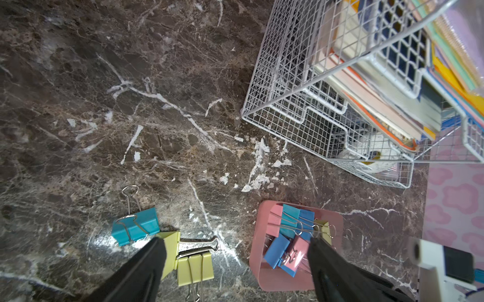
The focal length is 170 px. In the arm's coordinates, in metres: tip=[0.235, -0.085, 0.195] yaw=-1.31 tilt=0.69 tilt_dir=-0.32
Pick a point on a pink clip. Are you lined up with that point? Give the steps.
Pink clip: pixel (298, 250)
Going straight down, the gripper lands at: (188, 195)
Offset right in the picture: about 0.191 m
Offset up in the picture: about -0.100 m
Picture right, in the arm's axes = (cos(yaw), sin(yaw)) = (cos(-1.31), sin(-1.31)) = (0.258, -0.966)
Picture up, in the arm's axes = (-sin(yaw), cos(yaw)) = (0.966, 0.258)
Move = offset right * picture right + offset up * picture up = 0.191 * (0.258, -0.966) + (-0.100) * (0.966, 0.258) = (-0.047, -0.210) m
New position = tip + move = (0.235, -0.085) + (-0.047, -0.210) = (0.188, -0.295) m
Length of the move = sqrt((-0.047)^2 + (-0.210)^2) = 0.215 m
Lined up (within 0.02 m)? 0.215 >= 0.02, so no
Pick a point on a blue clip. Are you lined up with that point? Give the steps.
Blue clip: pixel (135, 225)
Going straight down, the gripper lands at: (188, 195)
Offset right in the picture: about -0.066 m
Offset up in the picture: about -0.028 m
Picture right, in the arm's axes = (cos(yaw), sin(yaw)) = (cos(-1.31), sin(-1.31)) = (0.258, -0.966)
Picture up, in the arm's axes = (-sin(yaw), cos(yaw)) = (0.966, 0.258)
Move = offset right * picture right + offset up * picture up = -0.066 * (0.258, -0.966) + (-0.028) * (0.966, 0.258) = (-0.044, 0.057) m
New position = tip + move = (0.235, -0.085) + (-0.044, 0.057) = (0.191, -0.028) m
Length of the move = sqrt((-0.044)^2 + 0.057^2) = 0.072 m
Lined up (within 0.02 m)? 0.072 >= 0.02, so no
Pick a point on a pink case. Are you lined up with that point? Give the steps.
Pink case: pixel (274, 280)
Going straight down, the gripper lands at: (188, 195)
Offset right in the picture: about 0.152 m
Offset up in the picture: about -0.148 m
Picture right, in the arm's axes = (cos(yaw), sin(yaw)) = (cos(-1.31), sin(-1.31)) = (0.258, -0.966)
Picture up, in the arm's axes = (-sin(yaw), cos(yaw)) = (0.966, 0.258)
Move = offset right * picture right + offset up * picture up = 0.152 * (0.258, -0.966) + (-0.148) * (0.966, 0.258) = (-0.104, -0.185) m
New position = tip + move = (0.235, -0.085) + (-0.104, -0.185) = (0.131, -0.270) m
Length of the move = sqrt((-0.104)^2 + (-0.185)^2) = 0.212 m
Lined up (within 0.02 m)? 0.212 >= 0.02, so no
